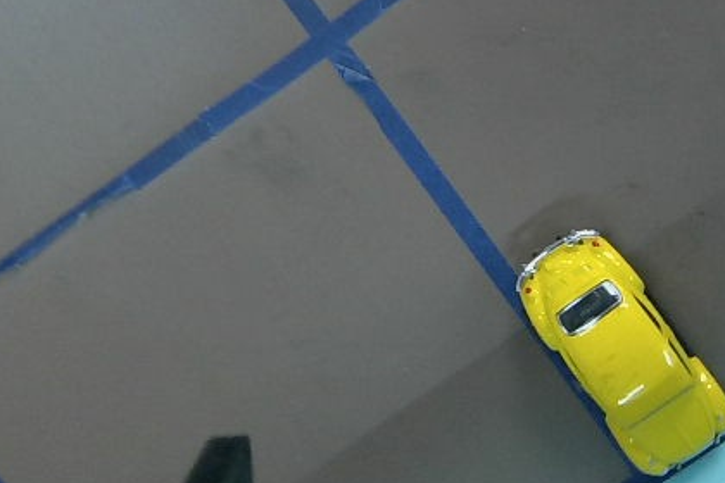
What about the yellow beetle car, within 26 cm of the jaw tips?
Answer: yes
